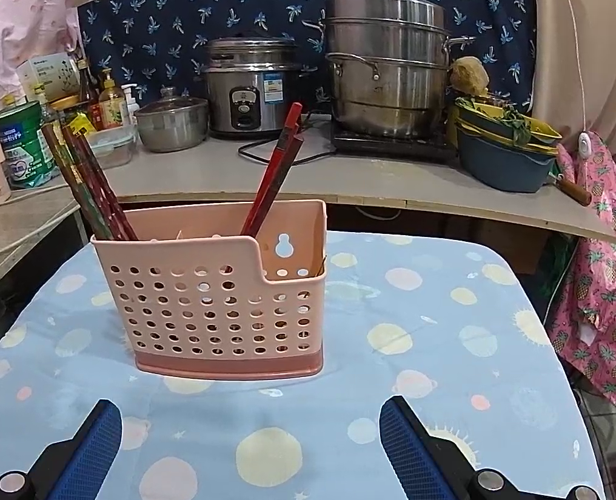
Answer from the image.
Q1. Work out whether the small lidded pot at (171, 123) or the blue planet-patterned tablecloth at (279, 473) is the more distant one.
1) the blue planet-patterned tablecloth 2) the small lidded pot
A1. 2

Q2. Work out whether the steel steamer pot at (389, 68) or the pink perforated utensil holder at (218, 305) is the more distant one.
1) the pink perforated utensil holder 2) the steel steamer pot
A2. 2

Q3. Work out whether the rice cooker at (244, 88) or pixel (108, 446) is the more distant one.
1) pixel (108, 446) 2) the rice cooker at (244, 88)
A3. 2

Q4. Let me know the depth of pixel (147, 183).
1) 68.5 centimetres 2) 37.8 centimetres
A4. 1

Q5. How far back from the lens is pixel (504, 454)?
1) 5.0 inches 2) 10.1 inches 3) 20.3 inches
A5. 2

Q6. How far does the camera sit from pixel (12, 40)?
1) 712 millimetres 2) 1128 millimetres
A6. 1

